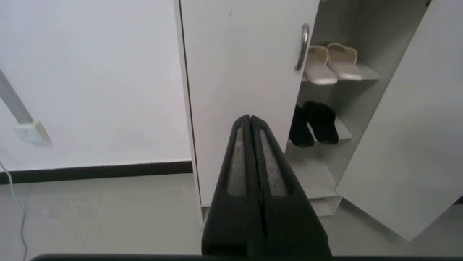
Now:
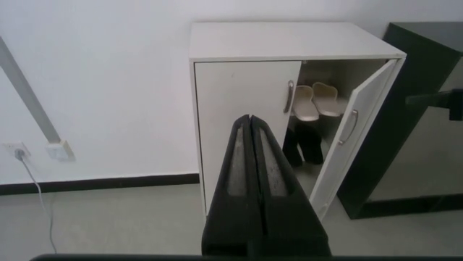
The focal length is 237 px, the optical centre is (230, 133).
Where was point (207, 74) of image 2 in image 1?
[196, 10]
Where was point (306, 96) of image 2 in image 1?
[319, 60]
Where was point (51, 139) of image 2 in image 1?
[20, 119]
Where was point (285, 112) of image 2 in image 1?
[297, 70]
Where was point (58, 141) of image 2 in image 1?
[30, 122]
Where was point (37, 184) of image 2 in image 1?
[9, 173]
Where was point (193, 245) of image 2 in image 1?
[186, 242]
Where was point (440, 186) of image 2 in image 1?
out of view
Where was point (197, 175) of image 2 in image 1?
[190, 162]
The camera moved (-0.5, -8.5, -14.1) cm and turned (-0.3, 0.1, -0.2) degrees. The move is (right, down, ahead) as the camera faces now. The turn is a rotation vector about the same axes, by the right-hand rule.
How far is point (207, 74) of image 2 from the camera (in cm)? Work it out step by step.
In image 1: (196, 10)
Lens distortion: small
With the camera's turn undone = (196, 10) rotated by (0.3, -0.1, 0.2) degrees = (196, 8)
Parallax in y = 8 - 74 = -66 px
Pixels from centre = 8 - 133 = -125 px
Depth = (focal length * move down - pixels from centre * move ahead) / parallax = (237 * (-8.5) - (-125) * (-14.1)) / (-66) = (-2014.5 - 1762.5) / (-66) = -3777 / (-66) = 57.2 cm
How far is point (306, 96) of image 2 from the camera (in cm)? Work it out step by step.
In image 1: (319, 60)
Lens distortion: small
With the camera's turn undone = (319, 60) rotated by (0.3, -0.1, 0.2) degrees = (319, 59)
Parallax in y = 59 - 96 = -37 px
Pixels from centre = 59 - 133 = -74 px
Depth = (focal length * move down - pixels from centre * move ahead) / parallax = (237 * (-8.5) - (-74) * (-14.1)) / (-37) = (-2014.5 - 1043.4) / (-37) = -3057.9 / (-37) = 82.6 cm
